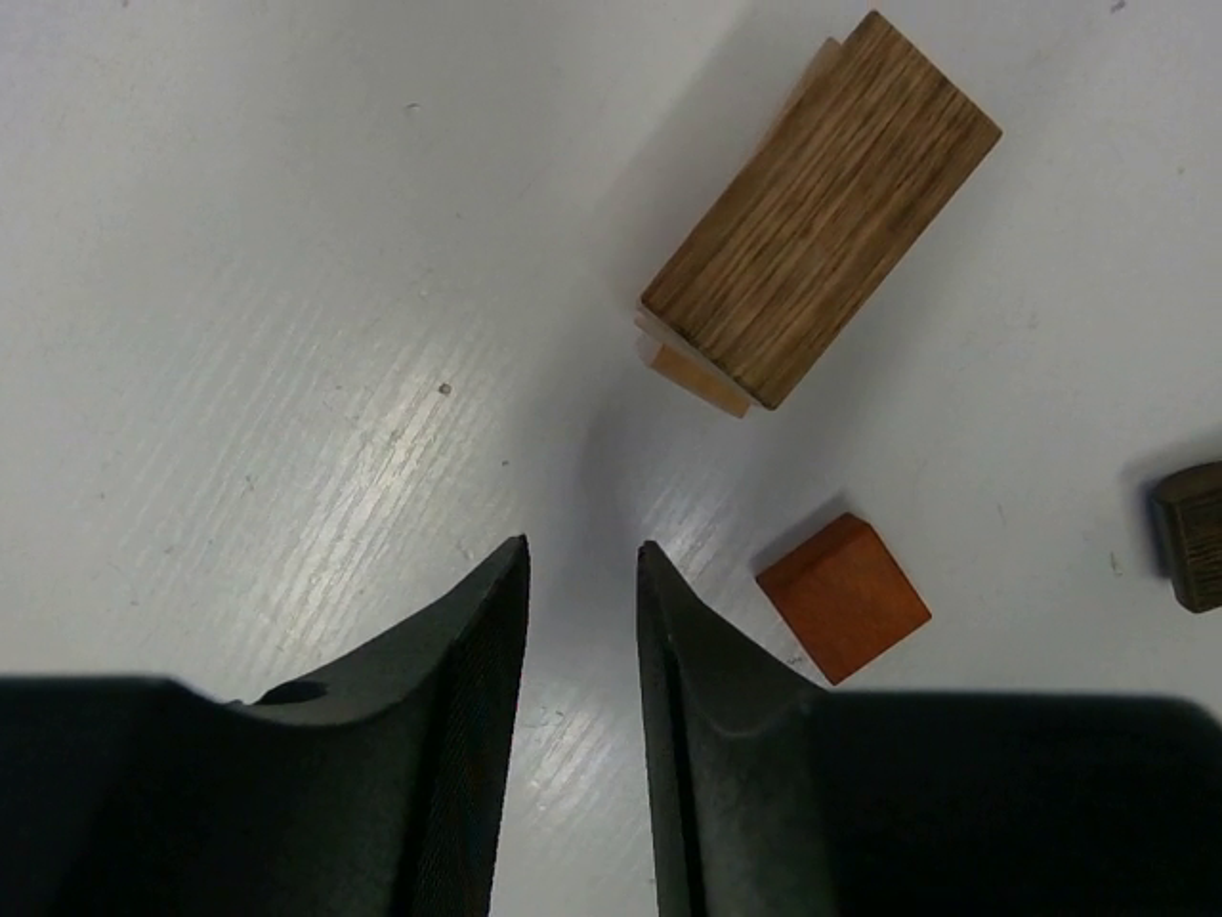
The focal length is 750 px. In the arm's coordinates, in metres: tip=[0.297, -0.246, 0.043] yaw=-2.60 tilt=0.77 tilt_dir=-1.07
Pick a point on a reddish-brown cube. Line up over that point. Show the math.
Reddish-brown cube: pixel (841, 598)
Going straight down, the gripper lands at: (580, 517)
Offset right in the picture ≈ 0.062 m
Offset up in the picture ≈ -0.017 m
Picture right, in the arm's axes = (cos(yaw), sin(yaw)) = (cos(-2.60), sin(-2.60)) = (-0.857, -0.516)
Picture up, in the arm's axes = (-sin(yaw), cos(yaw)) = (0.516, -0.857)
Move = offset right × picture right + offset up × picture up = 0.062 × (-0.857, -0.516) + (-0.017) × (0.516, -0.857) = (-0.062, -0.017) m
New position = tip + move = (0.297, -0.246) + (-0.062, -0.017) = (0.235, -0.263) m
Length of the move = √((-0.062)² + (-0.017)²) = 0.064 m
Lined up before moving (within 0.02 m)? 0.064 ≥ 0.02, so no
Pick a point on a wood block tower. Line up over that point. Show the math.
Wood block tower: pixel (821, 213)
Going straight down, the gripper lands at: (580, 517)
Offset right in the picture ≈ 0.039 m
Offset up in the picture ≈ 0.061 m
Picture right, in the arm's axes = (cos(yaw), sin(yaw)) = (cos(-2.60), sin(-2.60)) = (-0.857, -0.516)
Picture up, in the arm's axes = (-sin(yaw), cos(yaw)) = (0.516, -0.857)
Move = offset right × picture right + offset up × picture up = 0.039 × (-0.857, -0.516) + 0.061 × (0.516, -0.857) = (-0.002, -0.072) m
New position = tip + move = (0.297, -0.246) + (-0.002, -0.072) = (0.295, -0.318) m
Length of the move = √((-0.002)² + (-0.072)²) = 0.072 m
Lined up before moving (within 0.02 m)? 0.072 ≥ 0.02, so no
